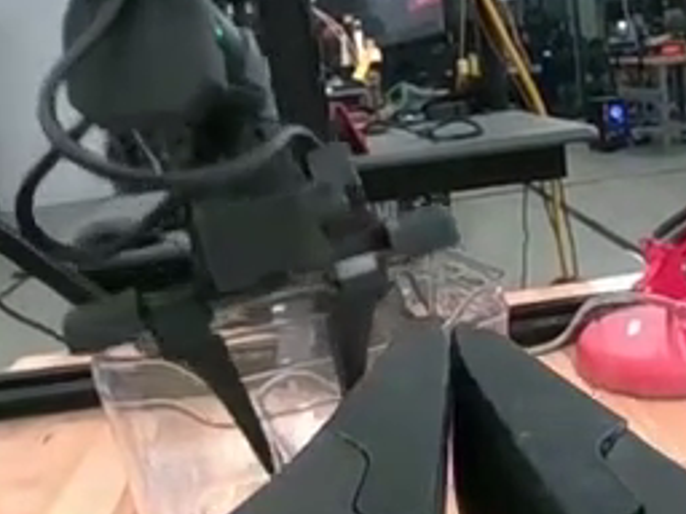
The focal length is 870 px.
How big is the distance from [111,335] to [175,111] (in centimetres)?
11.2

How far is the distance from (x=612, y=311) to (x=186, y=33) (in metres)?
0.518

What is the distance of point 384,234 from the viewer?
15.93 inches

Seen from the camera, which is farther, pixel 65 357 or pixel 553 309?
pixel 65 357

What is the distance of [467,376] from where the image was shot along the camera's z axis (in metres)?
0.090

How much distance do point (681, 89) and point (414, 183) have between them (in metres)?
4.905

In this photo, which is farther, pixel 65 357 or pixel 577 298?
pixel 65 357

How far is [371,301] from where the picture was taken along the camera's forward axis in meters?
0.400

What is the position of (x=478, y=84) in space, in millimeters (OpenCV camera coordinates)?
(236, -301, 1495)

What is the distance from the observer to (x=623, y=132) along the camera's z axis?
548.2cm

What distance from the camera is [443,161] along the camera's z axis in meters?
1.096

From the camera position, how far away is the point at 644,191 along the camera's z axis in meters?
4.521

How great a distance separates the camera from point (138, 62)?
1.091ft

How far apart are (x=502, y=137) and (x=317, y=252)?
0.779 metres

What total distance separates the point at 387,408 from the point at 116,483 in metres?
0.587

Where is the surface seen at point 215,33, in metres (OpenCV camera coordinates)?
(-0.050, -0.089, 0.342)

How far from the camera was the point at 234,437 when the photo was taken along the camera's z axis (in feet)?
1.434

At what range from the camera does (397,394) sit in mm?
83

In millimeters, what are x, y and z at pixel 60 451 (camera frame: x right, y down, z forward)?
(-220, 151, 698)
